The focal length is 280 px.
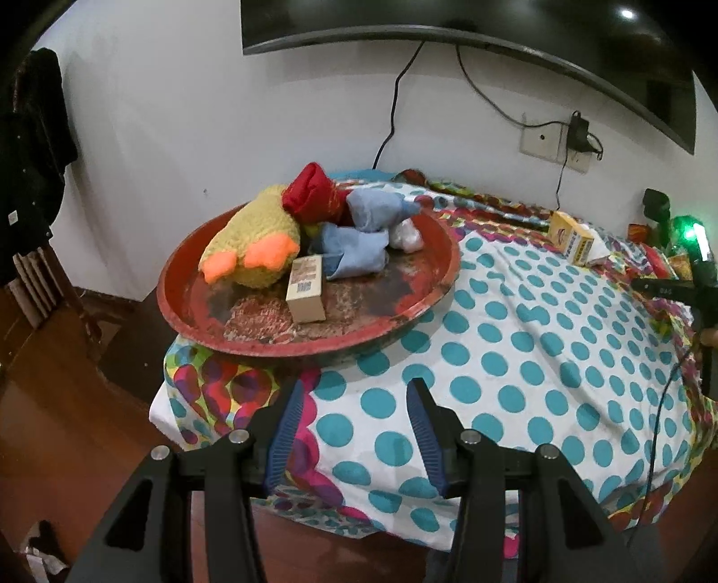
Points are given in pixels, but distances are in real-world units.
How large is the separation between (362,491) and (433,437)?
0.338 feet

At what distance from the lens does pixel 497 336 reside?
22.1 centimetres

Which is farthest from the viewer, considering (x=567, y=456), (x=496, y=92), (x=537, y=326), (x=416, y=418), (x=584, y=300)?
(x=496, y=92)

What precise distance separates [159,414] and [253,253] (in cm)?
29.8

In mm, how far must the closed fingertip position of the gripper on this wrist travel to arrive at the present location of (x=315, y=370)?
78

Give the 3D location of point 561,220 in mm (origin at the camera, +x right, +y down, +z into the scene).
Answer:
(322, -136, 323)

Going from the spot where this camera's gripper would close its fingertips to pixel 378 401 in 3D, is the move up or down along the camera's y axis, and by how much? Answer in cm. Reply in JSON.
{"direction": "down", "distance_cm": 2.9}

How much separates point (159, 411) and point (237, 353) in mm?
283

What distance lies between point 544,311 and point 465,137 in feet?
1.22

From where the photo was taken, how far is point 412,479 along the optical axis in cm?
14.1

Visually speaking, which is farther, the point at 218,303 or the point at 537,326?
the point at 218,303

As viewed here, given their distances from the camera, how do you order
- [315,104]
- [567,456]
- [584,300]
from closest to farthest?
[567,456], [584,300], [315,104]

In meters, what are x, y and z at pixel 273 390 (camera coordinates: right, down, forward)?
(-0.058, 0.059, 0.187)

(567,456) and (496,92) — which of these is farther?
(496,92)

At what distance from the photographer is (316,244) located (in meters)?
0.29

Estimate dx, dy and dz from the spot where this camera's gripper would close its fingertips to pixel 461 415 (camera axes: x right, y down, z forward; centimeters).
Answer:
(7.4, 3.9, 4.0)

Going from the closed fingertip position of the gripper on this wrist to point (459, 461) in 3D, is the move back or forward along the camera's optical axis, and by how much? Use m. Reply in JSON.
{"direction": "back", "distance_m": 0.063}

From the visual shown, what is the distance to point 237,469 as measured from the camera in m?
0.06

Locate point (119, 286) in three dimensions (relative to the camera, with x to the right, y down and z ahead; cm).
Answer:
(-124.7, -11.6, 107.1)

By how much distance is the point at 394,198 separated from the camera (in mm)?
266

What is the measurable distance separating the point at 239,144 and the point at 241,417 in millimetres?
602

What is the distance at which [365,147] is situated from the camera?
0.48 meters

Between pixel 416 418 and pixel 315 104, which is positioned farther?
pixel 315 104

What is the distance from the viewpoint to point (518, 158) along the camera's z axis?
1.353 ft

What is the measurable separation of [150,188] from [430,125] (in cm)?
81.9

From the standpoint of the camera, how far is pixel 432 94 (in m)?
0.38

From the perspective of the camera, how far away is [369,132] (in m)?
0.46
